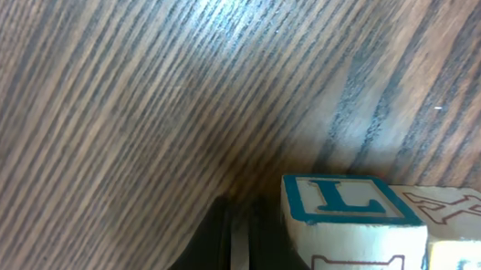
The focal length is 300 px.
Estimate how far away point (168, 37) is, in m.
0.092
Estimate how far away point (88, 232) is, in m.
0.103
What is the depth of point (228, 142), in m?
0.095
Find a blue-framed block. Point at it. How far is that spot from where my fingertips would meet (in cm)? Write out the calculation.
Where the fingertips would meet: pixel (234, 211), depth: about 9.5 cm
Blue-framed block: pixel (410, 219), depth: about 6.8 cm
Forward = object depth - fingertip depth = 6.8 - 9.5 = -2.7 cm
Right of the fingertips: about 4.1 cm
Down from the fingertips: about -0.7 cm
Distance = sqrt(forward^2 + right^2 + down^2) = sqrt((-2.7)^2 + 4.1^2 + (-0.7)^2) = 5.0 cm
